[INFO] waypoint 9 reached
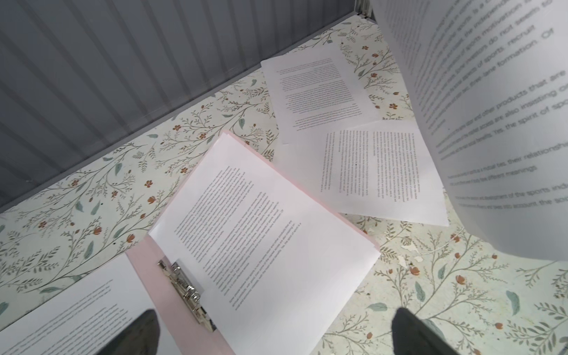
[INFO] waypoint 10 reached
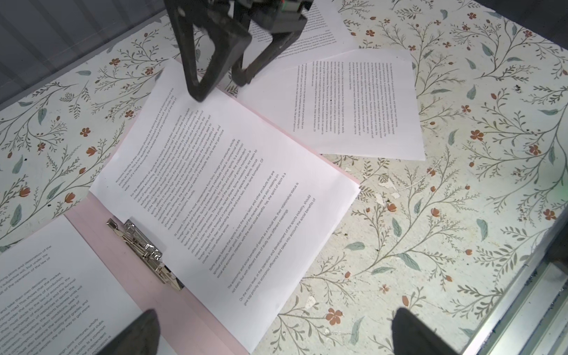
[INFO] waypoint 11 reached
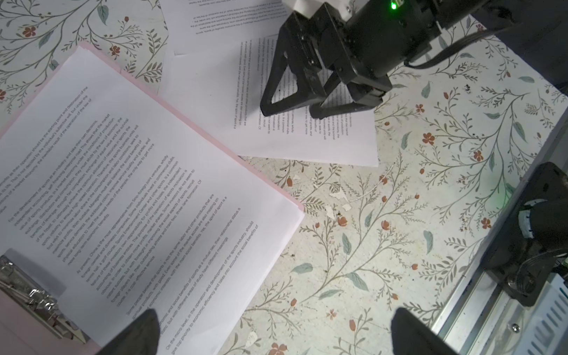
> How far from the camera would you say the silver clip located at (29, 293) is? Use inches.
8.5
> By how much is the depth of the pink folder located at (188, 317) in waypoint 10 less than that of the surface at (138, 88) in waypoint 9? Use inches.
10.2
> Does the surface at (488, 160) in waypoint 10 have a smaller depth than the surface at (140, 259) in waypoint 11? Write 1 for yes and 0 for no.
0
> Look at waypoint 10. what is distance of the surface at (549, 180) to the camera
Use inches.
13.5
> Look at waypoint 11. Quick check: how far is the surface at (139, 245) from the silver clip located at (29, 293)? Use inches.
4.1
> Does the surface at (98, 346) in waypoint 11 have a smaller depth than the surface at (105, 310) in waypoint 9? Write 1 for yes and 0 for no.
1
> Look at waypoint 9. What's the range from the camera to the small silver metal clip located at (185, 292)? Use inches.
13.5
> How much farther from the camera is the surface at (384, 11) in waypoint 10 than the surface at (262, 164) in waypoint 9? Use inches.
4.0
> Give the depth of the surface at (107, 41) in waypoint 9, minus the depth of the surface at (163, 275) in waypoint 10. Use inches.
6.3
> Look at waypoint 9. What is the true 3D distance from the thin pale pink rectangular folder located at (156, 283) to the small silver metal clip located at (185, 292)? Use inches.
2.1
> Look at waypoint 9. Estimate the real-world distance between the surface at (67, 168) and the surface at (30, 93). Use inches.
6.8
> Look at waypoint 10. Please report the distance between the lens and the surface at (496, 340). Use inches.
10.6
